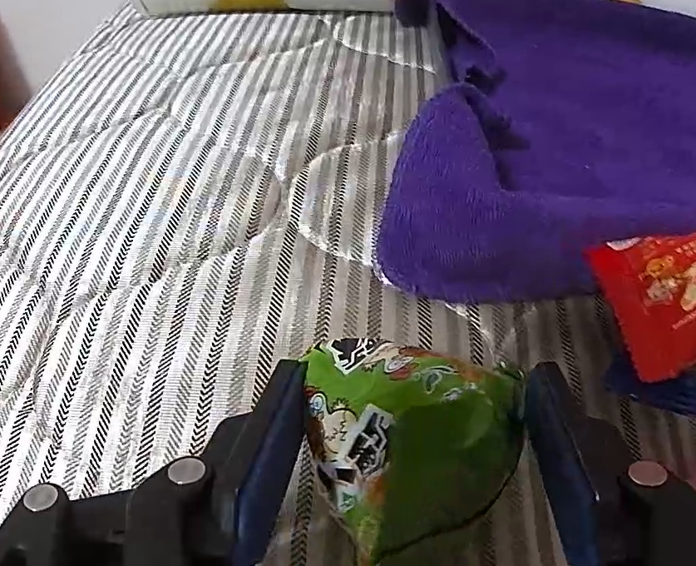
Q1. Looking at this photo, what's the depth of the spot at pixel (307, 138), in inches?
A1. 8.6

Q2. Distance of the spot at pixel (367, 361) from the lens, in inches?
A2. 4.1

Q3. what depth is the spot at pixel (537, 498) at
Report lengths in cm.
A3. 12.3

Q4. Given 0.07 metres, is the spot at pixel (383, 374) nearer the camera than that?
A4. no

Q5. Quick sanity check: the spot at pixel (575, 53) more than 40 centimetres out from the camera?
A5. no

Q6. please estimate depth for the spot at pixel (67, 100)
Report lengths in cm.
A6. 24.4

